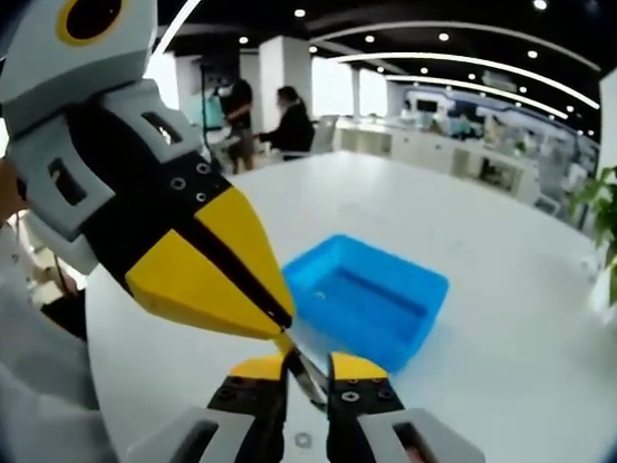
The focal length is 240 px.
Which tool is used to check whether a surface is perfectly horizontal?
A spirit level
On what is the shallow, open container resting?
On a white tabletop
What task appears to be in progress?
Handling a small object with two grippers
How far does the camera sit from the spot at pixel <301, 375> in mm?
83
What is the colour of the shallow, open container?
The container is blue.
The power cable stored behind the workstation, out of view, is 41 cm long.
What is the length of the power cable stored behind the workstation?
41 cm
